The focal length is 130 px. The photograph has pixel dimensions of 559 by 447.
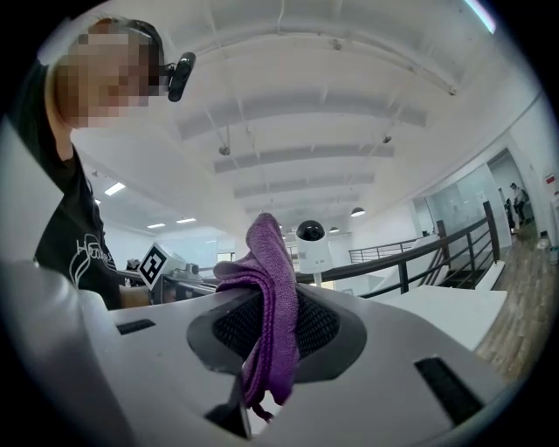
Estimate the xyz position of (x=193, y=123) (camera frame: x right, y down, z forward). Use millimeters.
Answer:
(-1801, -2004, 2071)

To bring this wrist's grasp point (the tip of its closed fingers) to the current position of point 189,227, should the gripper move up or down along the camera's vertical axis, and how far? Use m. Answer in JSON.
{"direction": "down", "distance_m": 0.326}

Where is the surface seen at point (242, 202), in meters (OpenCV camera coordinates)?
(-1.708, -0.763, 5.787)

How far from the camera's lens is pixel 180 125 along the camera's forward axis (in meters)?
2.006

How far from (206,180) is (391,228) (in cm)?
717.0

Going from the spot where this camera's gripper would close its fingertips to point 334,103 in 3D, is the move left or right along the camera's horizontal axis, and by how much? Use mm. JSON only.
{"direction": "right", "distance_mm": 1118}

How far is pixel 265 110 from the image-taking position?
7.023 ft

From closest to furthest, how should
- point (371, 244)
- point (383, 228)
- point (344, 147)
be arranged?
point (344, 147) < point (383, 228) < point (371, 244)

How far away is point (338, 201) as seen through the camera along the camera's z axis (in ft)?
20.605

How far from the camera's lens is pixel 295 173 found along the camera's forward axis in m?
4.534

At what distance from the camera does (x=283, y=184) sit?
516.6 centimetres

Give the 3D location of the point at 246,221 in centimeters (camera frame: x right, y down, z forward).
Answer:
(-175.0, 7.8, 675.8)

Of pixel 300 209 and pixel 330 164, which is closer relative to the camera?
pixel 330 164

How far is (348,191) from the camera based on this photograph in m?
5.733

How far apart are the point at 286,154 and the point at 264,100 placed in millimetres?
1771

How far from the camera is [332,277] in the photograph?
86.5 centimetres

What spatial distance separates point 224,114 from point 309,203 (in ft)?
17.280

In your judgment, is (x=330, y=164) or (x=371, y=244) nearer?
(x=330, y=164)

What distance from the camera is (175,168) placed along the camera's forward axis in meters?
2.328

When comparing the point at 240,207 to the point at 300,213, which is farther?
the point at 300,213

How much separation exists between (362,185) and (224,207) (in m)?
5.936

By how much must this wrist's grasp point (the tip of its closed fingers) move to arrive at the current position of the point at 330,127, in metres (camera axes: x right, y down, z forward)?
(1.247, -2.339, 2.620)

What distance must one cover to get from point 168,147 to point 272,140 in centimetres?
243.8

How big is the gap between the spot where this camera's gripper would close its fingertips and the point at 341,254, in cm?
945.5

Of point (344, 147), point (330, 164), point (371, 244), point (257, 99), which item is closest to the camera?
point (257, 99)

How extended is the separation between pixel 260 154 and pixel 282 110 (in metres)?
1.552

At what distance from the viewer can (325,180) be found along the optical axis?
508.6cm
